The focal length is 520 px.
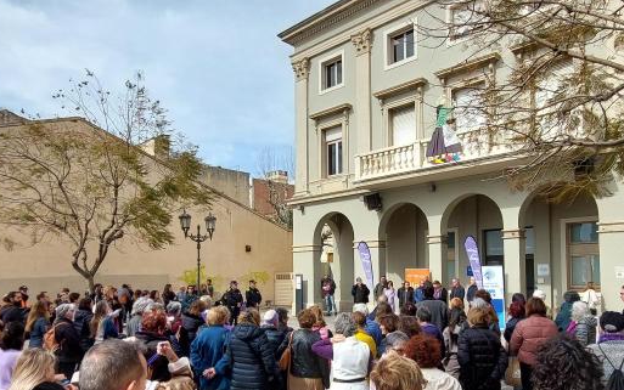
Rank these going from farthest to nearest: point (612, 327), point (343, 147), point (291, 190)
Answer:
point (291, 190) → point (343, 147) → point (612, 327)

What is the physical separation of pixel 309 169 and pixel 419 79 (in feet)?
19.5

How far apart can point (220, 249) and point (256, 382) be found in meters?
20.5

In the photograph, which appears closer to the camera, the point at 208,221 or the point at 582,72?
the point at 582,72

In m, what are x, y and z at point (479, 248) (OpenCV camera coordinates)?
(5.94, 1.94, 18.18)

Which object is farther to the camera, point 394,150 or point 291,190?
point 291,190

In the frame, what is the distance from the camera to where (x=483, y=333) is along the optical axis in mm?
5615

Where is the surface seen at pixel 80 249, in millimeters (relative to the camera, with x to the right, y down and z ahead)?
(-6714, 1646, 15112)

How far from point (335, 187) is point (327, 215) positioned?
3.82 feet

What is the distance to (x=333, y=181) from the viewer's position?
20.9 meters

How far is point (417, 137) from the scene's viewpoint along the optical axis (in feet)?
60.1

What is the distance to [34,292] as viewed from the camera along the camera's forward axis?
70.2 ft

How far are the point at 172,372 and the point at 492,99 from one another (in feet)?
18.9

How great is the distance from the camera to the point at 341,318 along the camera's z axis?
17.5 feet

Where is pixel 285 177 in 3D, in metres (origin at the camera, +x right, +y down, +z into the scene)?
(-2.11, -1.19, 41.98)

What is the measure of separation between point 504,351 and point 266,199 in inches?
1254

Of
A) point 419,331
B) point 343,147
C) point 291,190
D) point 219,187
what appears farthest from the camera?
point 291,190

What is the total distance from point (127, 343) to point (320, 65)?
68.3 ft

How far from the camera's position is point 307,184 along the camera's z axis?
21.7 meters

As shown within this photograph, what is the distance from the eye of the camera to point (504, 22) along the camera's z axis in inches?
219

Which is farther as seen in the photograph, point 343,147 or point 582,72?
point 343,147

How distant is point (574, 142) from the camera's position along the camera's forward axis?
20.0 ft

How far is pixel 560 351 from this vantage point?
239cm
